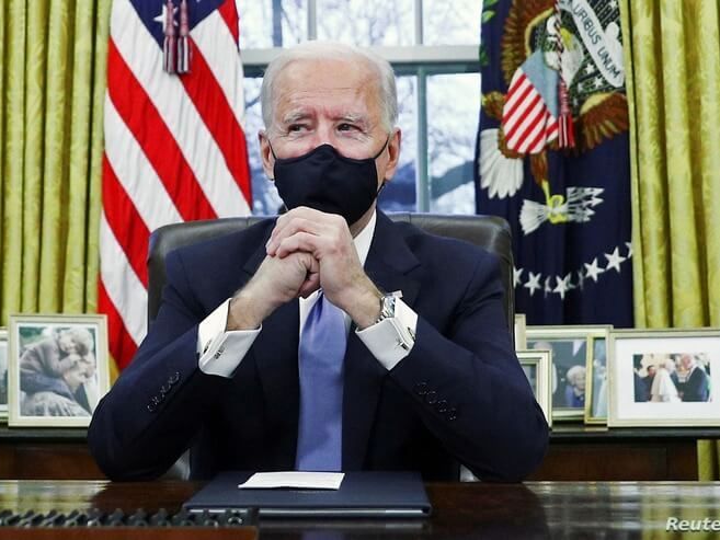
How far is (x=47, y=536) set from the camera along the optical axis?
0.94 m

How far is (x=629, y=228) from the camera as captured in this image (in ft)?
10.9

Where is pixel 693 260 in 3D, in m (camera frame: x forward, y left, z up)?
(3.23, -0.98, 0.03)

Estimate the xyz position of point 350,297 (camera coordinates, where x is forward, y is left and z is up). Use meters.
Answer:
(1.67, 0.02, -0.04)

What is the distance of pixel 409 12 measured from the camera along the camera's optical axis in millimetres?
3728

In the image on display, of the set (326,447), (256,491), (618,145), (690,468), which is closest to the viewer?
(256,491)

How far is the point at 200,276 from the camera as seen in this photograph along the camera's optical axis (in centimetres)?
194

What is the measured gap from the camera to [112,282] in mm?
3340

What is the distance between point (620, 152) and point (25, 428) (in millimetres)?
1896

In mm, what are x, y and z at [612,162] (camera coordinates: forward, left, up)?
(3323, -760, 324)

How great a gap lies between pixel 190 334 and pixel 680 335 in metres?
1.72

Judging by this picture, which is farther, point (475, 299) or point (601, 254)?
point (601, 254)

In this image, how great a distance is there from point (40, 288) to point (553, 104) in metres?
1.67

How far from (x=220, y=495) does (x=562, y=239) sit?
2217 millimetres

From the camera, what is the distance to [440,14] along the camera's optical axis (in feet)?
12.2

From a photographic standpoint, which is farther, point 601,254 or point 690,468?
point 601,254

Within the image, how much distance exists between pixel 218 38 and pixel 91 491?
2.23 m

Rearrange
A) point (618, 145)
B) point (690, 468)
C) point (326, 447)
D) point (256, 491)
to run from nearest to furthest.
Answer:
point (256, 491) < point (326, 447) < point (690, 468) < point (618, 145)

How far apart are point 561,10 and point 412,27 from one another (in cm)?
57

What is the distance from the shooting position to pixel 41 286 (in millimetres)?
3373

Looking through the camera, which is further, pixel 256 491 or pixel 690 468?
pixel 690 468

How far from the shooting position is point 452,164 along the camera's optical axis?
144 inches

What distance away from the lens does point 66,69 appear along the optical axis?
3.42 metres
